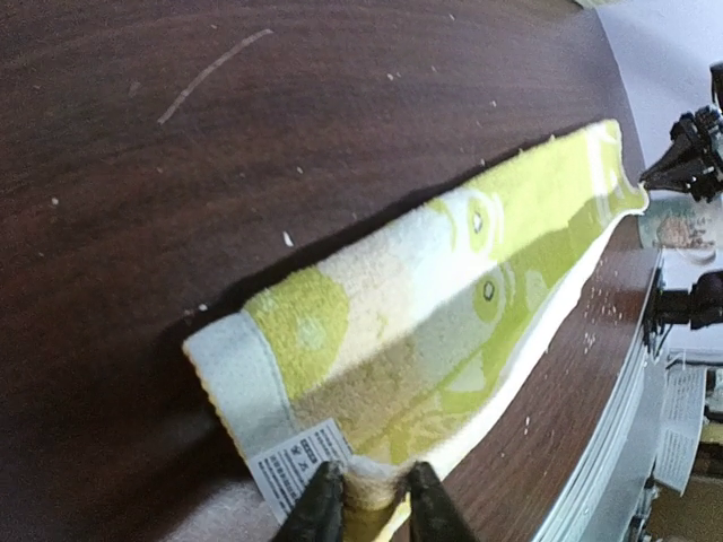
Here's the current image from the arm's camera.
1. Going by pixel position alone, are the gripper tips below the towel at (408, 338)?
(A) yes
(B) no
A
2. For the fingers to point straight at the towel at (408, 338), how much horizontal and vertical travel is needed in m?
Right 0.012 m, up 0.008 m.
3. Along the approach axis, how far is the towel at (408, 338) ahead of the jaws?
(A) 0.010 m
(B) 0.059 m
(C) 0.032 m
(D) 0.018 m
B
